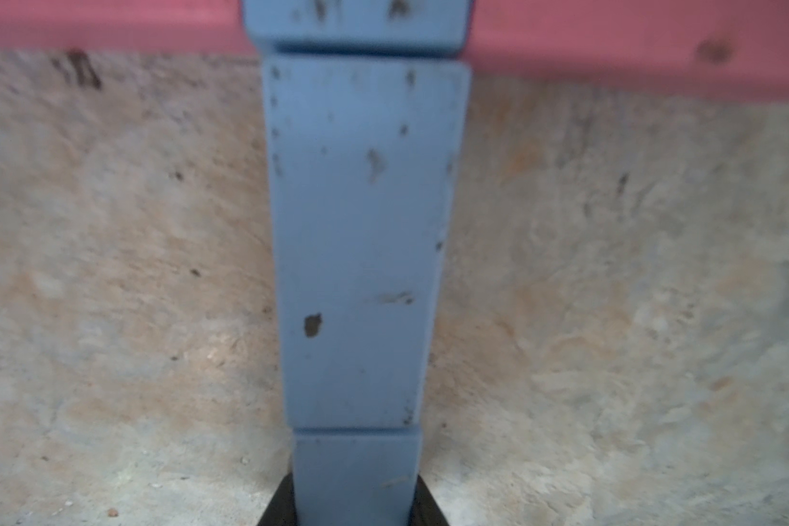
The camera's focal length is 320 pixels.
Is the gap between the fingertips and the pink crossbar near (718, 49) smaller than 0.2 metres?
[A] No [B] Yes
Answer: B
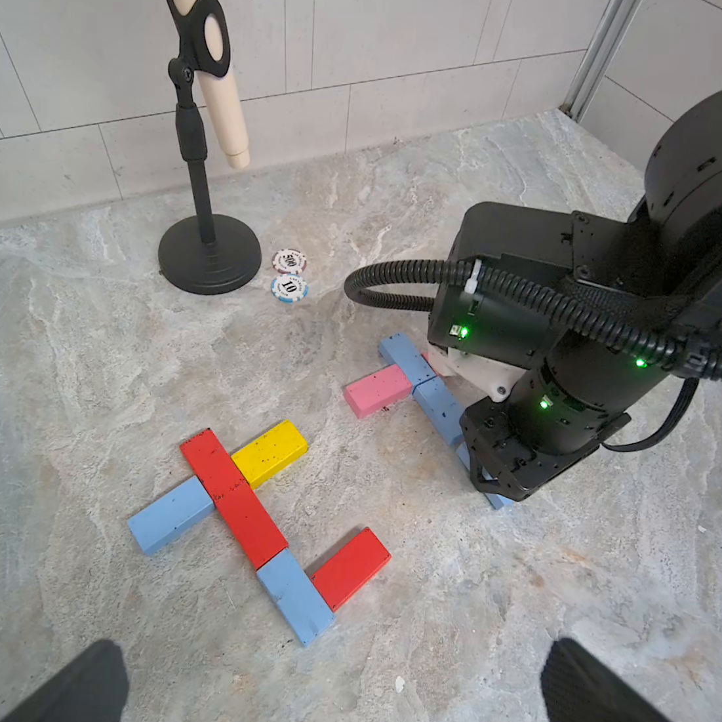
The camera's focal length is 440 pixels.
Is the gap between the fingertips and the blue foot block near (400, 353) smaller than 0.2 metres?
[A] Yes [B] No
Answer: B
